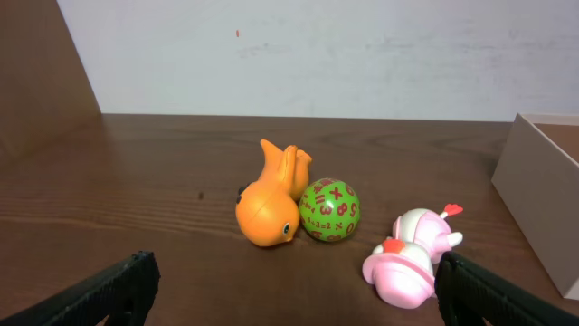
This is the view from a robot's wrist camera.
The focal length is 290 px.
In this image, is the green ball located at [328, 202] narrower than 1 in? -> Nope
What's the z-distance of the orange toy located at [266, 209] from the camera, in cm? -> 29.5
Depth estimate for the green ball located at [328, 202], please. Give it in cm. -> 29.6
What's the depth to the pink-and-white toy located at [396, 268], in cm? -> 24.5
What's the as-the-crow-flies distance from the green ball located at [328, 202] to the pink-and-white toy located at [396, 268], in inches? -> 3.4
